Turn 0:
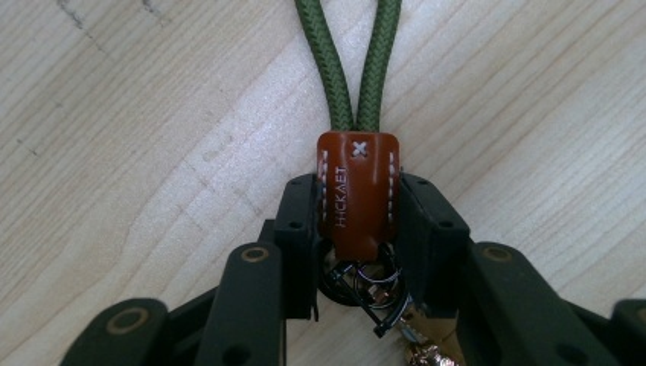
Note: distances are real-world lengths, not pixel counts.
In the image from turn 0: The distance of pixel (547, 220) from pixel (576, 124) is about 0.032 meters.
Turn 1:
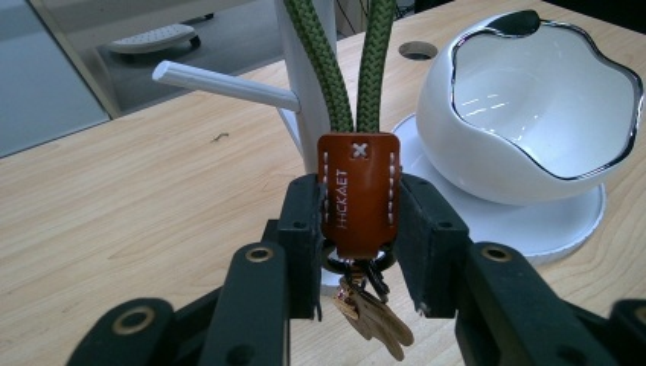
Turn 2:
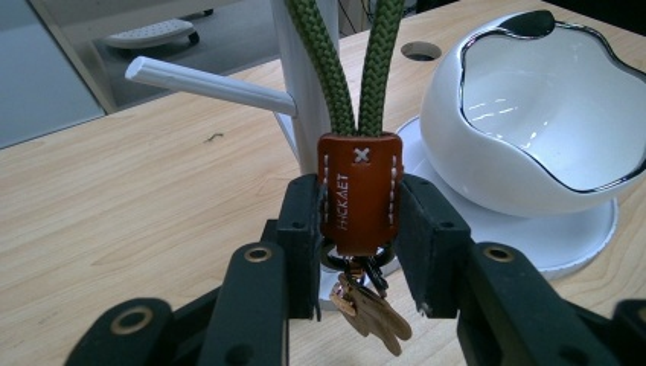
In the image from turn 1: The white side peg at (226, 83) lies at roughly 0.118 meters from the camera.
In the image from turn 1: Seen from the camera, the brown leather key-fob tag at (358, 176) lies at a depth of 0.088 meters.
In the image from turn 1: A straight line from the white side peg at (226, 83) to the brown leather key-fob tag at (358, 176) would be 0.063 meters long.
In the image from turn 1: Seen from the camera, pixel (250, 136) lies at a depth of 0.332 meters.
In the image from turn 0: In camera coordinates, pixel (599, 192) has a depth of 0.108 meters.
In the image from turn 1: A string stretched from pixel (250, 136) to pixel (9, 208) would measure 0.219 meters.
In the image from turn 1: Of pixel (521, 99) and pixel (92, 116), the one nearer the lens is pixel (521, 99).
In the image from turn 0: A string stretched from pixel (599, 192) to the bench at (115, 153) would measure 0.162 meters.
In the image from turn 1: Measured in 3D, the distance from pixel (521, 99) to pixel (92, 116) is 1.443 meters.
